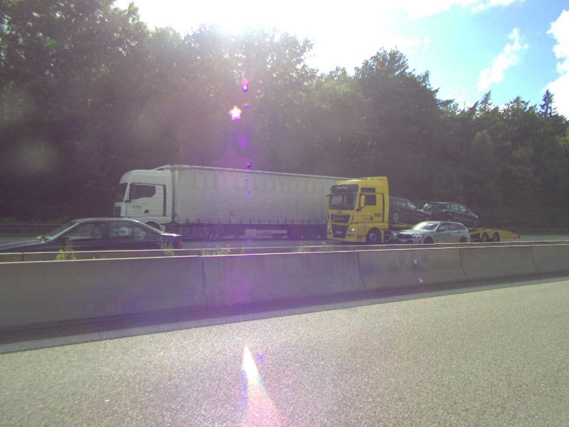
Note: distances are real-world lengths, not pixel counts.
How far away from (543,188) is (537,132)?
35.6ft

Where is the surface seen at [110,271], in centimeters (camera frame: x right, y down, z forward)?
(-252, 80, 556)

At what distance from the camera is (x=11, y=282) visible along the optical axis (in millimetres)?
4823

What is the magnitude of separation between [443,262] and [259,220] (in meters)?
14.9

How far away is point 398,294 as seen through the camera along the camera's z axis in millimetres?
7902

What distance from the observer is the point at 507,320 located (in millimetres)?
6315

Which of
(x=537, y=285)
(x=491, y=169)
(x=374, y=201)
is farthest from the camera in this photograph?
(x=491, y=169)

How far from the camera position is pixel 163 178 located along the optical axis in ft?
67.7

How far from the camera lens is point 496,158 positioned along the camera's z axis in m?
69.2

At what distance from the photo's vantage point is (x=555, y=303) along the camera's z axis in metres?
7.74

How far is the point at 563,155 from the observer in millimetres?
78741

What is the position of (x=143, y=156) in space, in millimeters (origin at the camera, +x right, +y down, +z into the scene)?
(-12803, -4940, 35220)

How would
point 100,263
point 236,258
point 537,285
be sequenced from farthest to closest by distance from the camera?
point 537,285
point 236,258
point 100,263

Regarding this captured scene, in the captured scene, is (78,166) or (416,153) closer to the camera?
(78,166)

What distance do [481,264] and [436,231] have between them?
10338 millimetres

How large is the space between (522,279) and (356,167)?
4210cm

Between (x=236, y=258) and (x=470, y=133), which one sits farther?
(x=470, y=133)

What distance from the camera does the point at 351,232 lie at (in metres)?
24.4

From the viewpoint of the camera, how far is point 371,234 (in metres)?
23.0

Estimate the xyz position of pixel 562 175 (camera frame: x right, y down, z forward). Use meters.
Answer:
(47.87, -6.28, 73.84)

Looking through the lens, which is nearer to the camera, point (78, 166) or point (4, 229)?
point (4, 229)

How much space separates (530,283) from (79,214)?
31.8 m

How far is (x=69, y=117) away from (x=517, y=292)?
33.2 metres
